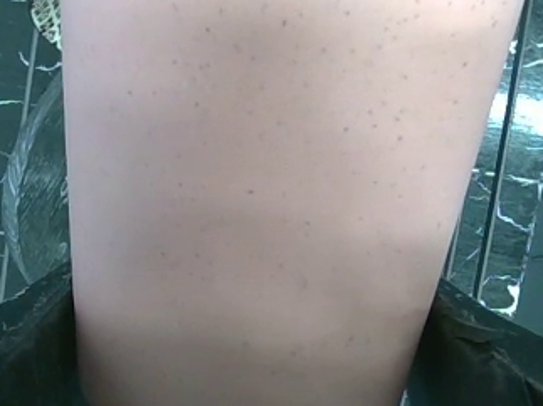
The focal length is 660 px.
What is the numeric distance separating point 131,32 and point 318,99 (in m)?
0.024

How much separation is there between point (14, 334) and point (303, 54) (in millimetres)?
56

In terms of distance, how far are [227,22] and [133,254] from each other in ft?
0.115

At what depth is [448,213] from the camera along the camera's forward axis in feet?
0.322

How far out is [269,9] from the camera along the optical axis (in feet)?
0.244

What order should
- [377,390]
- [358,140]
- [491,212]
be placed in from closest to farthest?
[358,140] → [377,390] → [491,212]

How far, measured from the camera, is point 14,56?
42.9cm

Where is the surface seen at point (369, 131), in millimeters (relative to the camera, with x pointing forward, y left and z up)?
(81, -12, 9)

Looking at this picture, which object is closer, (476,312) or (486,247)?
(476,312)

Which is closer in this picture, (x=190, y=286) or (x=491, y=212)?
(x=190, y=286)

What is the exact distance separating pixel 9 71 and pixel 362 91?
1.329ft

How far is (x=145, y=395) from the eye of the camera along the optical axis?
0.323ft

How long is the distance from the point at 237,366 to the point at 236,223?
2.2cm

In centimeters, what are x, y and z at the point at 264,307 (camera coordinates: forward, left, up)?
(8.9, 0.1, -1.4)

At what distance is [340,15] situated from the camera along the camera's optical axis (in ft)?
0.246

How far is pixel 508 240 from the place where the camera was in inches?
15.97

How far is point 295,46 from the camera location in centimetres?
7.6

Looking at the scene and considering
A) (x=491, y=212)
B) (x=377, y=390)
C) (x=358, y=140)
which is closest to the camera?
(x=358, y=140)

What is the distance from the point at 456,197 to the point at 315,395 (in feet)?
0.118

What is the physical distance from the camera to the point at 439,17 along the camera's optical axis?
0.079m

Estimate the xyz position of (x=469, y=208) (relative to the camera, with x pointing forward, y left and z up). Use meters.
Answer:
(0.407, -0.123, -0.003)

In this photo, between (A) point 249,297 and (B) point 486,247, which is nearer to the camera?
(A) point 249,297

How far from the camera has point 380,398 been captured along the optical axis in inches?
4.18
